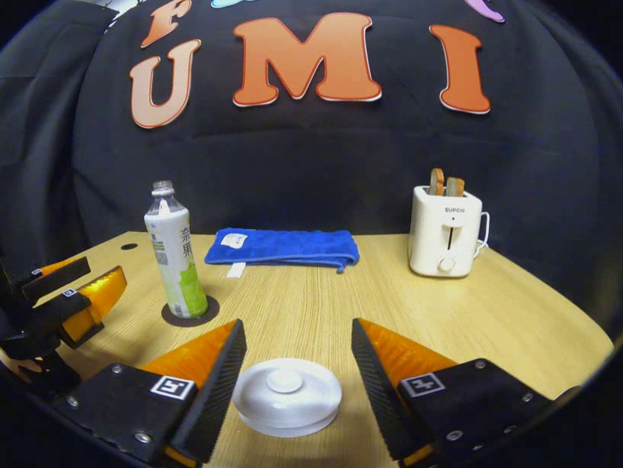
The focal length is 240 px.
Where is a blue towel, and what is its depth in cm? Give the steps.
Location: (257, 246)
Opposite edges: (210, 249), (358, 252)
Apparent size = √((358 − 210)² + (252 − 249)²) = 148 px
Physical size ≈ 36.0 cm
Depth = focal length × physical size / apparent size = 240 × 36.0 / 148 = 58.4 cm
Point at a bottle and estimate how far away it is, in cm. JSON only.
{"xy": [165, 220], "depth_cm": 28.9}
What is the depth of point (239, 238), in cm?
63.4
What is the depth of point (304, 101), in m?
0.564
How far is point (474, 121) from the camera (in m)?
0.500
